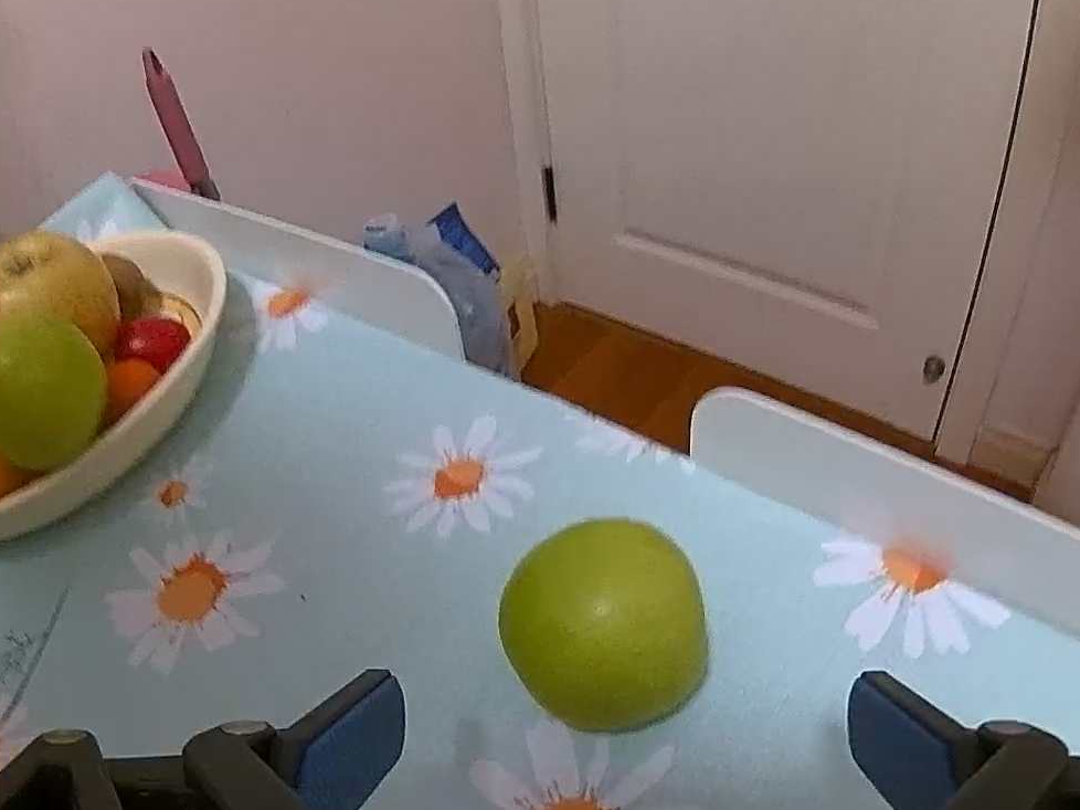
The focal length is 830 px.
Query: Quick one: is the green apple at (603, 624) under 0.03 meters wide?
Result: nope
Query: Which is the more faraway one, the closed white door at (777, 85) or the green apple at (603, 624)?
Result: the closed white door
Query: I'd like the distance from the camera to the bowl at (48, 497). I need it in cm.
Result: 24.4 centimeters
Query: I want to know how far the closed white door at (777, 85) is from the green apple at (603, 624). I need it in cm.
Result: 105.6 centimeters
